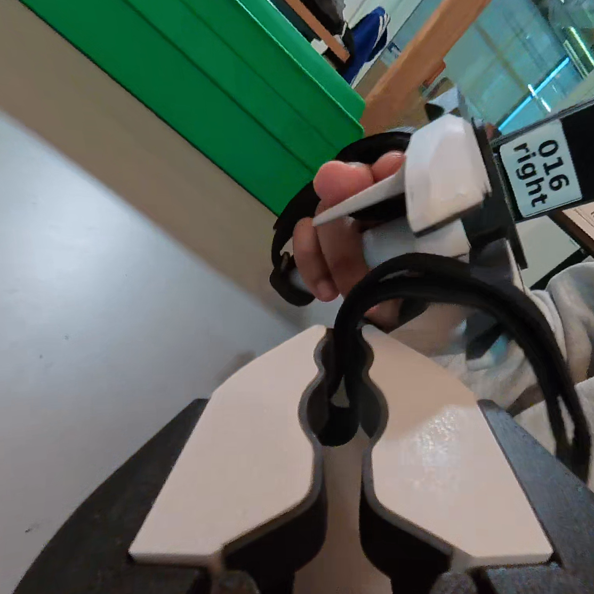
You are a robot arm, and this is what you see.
Is pixel 98,149 nearer the camera than pixel 577,441, or is it the reverse? pixel 577,441
Looking at this photo, what's the depth of pixel 186,369? 20.0 cm
I'd like the distance from the camera to pixel 463,296. 10.8 cm
Pixel 545,374 and pixel 47,479: which of them is farther from the lens? pixel 47,479
What's the camera's distance to pixel 592,192? 19.8 cm
How far do you reckon pixel 592,192 is from pixel 577,441? 14.2 cm
